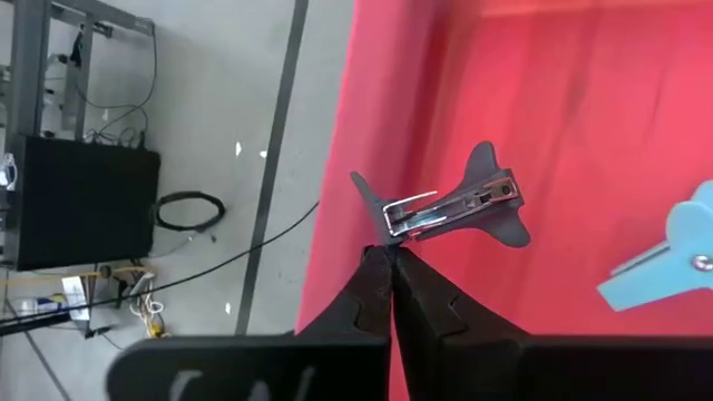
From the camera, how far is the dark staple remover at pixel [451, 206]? 11.7cm
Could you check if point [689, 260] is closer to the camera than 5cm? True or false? false
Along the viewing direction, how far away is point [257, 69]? 157.4cm
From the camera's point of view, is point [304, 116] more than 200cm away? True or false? false
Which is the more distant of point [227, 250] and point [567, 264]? point [227, 250]
